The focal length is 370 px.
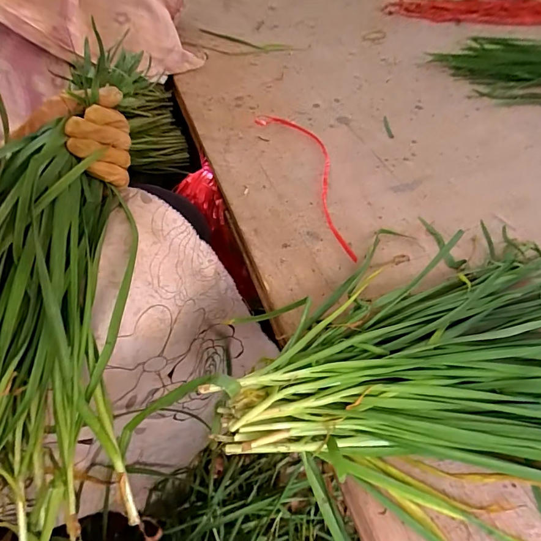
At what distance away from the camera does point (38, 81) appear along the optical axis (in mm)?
544

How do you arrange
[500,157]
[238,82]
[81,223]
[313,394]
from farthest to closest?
1. [238,82]
2. [500,157]
3. [81,223]
4. [313,394]

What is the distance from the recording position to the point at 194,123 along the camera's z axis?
1.736ft

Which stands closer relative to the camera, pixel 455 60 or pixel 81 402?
pixel 81 402

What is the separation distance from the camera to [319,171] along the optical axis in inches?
17.32

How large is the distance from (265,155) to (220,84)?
0.23 meters

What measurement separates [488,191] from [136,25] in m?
0.54

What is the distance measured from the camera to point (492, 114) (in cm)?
53.8

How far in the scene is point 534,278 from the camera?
32.5 centimetres

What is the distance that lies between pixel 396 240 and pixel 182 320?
0.762 ft

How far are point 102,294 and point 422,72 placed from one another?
0.62 metres

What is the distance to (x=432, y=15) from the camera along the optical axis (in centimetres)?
77.5

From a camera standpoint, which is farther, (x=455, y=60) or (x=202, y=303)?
(x=455, y=60)

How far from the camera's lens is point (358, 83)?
0.60 metres

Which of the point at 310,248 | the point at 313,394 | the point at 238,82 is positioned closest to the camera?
the point at 313,394

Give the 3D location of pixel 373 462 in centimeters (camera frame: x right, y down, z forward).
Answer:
(6.8, 12.8, 24.4)

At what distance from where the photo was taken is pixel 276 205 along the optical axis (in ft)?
1.36

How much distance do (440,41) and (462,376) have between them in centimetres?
73.6

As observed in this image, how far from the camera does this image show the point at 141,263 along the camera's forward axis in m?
0.32

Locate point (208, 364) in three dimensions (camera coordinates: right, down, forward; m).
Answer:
(-0.077, 0.116, 0.454)

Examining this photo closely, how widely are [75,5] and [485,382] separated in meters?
0.67

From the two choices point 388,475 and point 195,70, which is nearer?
point 388,475

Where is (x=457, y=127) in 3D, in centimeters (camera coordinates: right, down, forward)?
(25.8, -19.7, 50.6)
